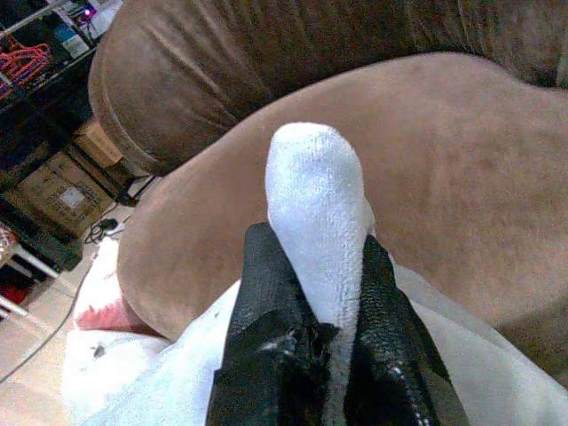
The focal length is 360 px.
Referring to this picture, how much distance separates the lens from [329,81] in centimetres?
63.8

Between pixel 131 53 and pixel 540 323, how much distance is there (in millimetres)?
742

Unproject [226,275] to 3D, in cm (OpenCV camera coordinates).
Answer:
(-5.8, 6.8, 37.0)

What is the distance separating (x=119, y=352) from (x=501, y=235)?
41.8 centimetres

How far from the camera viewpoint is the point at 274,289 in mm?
64

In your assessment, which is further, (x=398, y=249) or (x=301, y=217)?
(x=398, y=249)

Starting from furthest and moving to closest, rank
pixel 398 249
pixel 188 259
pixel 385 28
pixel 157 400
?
1. pixel 385 28
2. pixel 188 259
3. pixel 398 249
4. pixel 157 400

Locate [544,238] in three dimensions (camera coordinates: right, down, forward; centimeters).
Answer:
(18.6, 2.0, 25.6)

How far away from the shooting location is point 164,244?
47.5 centimetres

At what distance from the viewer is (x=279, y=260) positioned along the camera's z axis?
7.0cm

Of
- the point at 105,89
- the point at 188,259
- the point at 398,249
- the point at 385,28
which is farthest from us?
the point at 105,89

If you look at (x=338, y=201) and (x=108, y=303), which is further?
(x=108, y=303)

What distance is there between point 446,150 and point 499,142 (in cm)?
4.3

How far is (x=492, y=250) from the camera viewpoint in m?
0.263

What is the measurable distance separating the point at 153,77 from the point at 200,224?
398 mm

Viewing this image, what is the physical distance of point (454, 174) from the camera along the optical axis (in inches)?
12.23

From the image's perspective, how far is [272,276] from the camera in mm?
67

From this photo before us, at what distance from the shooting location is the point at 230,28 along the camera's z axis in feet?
2.249

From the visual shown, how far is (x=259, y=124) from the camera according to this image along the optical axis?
0.612m

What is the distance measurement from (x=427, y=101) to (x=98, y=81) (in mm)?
605

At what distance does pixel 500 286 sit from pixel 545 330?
4.3 centimetres

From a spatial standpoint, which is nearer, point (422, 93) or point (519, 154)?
point (519, 154)

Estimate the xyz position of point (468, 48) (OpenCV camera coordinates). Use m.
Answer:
(0.236, -0.207, 0.459)
